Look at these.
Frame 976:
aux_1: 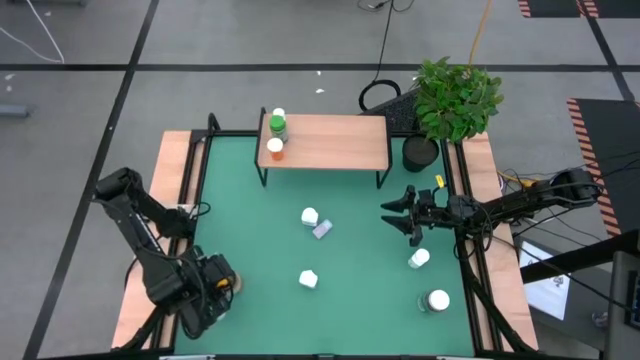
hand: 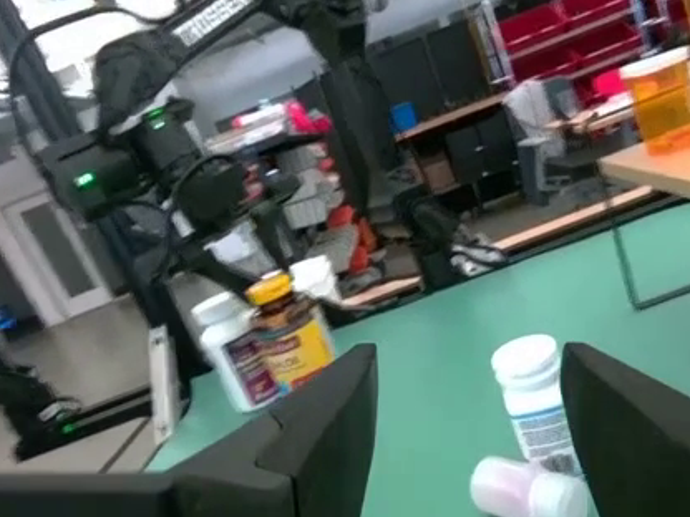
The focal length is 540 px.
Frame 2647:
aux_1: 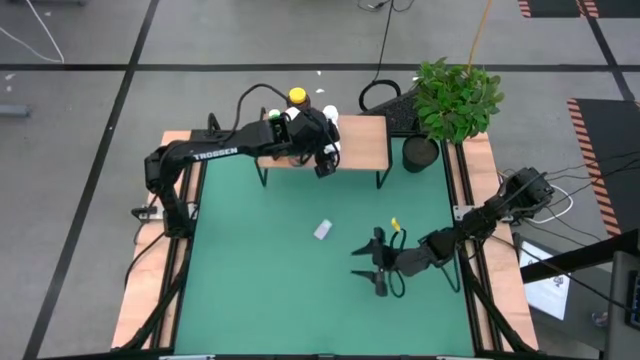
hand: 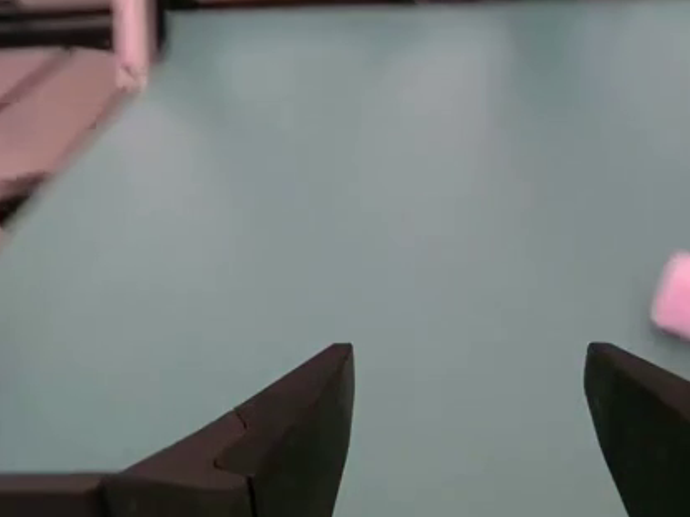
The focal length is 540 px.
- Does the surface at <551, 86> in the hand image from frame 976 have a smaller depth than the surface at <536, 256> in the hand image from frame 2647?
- nope
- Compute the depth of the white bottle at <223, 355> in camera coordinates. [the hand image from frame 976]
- approximately 593 mm
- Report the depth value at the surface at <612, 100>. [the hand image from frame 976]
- approximately 2469 mm
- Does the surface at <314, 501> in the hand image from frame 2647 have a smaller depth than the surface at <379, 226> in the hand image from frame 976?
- yep
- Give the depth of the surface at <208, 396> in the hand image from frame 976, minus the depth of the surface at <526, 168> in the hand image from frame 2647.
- 366 mm
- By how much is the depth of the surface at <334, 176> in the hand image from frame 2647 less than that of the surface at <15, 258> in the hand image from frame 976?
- 4077 mm
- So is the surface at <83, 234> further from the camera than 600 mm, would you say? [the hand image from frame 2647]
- nope
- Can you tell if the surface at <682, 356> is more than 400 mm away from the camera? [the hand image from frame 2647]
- nope
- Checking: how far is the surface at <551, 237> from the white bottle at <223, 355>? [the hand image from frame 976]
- approximately 460 mm
